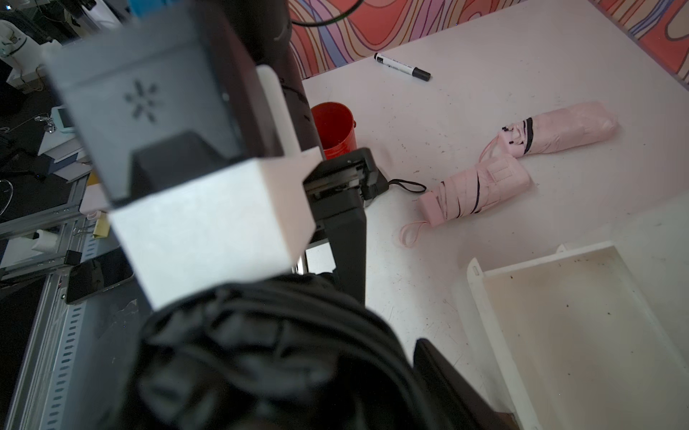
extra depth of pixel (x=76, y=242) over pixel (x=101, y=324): 0.096 m
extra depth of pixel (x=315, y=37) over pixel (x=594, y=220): 0.229 m
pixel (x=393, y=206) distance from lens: 0.443 m
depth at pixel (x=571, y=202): 0.386 m
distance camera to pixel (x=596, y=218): 0.371 m
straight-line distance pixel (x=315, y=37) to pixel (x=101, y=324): 0.758 m
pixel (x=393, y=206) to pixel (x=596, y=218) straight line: 0.305 m
